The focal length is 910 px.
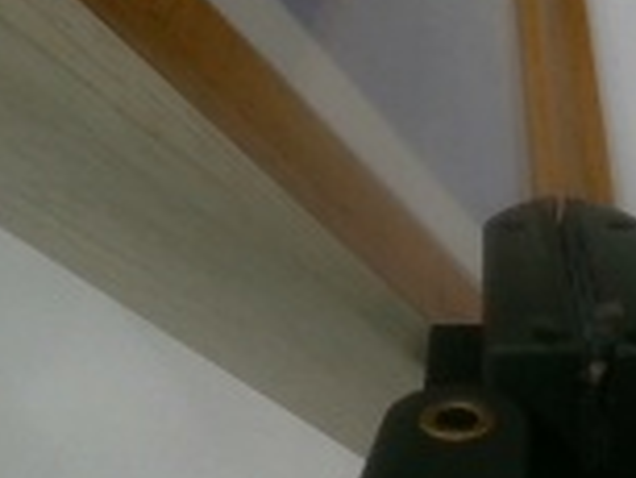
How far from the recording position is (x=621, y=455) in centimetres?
7.9

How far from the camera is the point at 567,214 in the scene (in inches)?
4.54

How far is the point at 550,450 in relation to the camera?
0.264 ft

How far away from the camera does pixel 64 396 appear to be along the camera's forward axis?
0.702ft

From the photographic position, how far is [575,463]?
0.080 meters

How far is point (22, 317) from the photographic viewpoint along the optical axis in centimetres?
23.1

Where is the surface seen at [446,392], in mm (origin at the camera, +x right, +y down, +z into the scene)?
(11, 13, 77)

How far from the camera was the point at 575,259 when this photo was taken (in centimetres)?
9.6

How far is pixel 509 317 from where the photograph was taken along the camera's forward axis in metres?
0.085

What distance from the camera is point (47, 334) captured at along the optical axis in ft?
0.742
